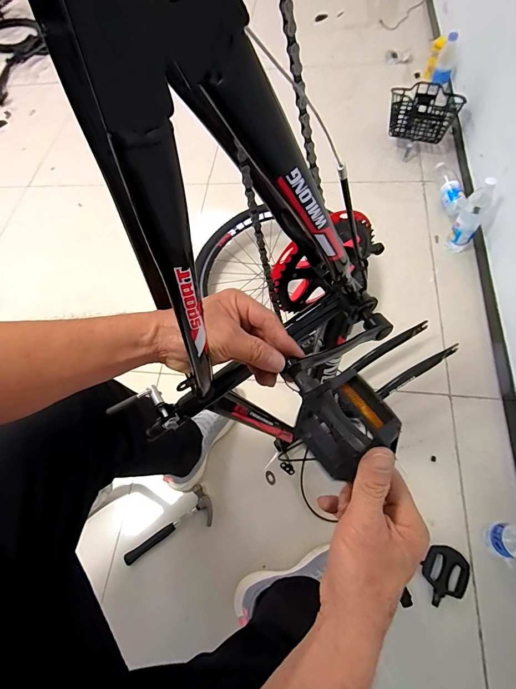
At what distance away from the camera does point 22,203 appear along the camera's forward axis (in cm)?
143.4

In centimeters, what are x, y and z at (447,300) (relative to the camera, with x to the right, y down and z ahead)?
(57.8, -13.3, 105.9)

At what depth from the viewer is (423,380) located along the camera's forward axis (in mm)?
945

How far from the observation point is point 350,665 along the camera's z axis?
8.91 inches

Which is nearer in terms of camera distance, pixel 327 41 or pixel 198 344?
pixel 198 344

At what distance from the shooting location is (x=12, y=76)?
1.902m

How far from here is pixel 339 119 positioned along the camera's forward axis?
148.0 cm

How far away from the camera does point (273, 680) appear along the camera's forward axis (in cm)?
25.3

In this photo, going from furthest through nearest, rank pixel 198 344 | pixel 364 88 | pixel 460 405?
pixel 364 88 > pixel 460 405 > pixel 198 344

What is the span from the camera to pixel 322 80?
1.572 meters

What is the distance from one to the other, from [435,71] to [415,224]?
762 mm

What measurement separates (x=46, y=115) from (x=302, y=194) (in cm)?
211.3

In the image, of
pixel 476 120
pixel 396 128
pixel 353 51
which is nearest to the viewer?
pixel 476 120

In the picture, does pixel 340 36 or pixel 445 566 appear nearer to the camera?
pixel 445 566

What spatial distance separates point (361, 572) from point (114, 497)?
2.586ft

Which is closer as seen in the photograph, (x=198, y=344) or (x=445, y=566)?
(x=198, y=344)

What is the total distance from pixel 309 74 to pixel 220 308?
1.738 m

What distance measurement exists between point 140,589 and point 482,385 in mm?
960

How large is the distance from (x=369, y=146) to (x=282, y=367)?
1.419m

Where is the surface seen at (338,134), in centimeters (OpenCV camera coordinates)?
(33.8, -88.1, 145.6)

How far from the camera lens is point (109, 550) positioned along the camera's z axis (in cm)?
81.6

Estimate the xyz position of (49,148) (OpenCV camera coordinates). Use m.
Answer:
(-0.939, -0.881, 1.564)

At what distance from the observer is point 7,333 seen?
28.6 centimetres
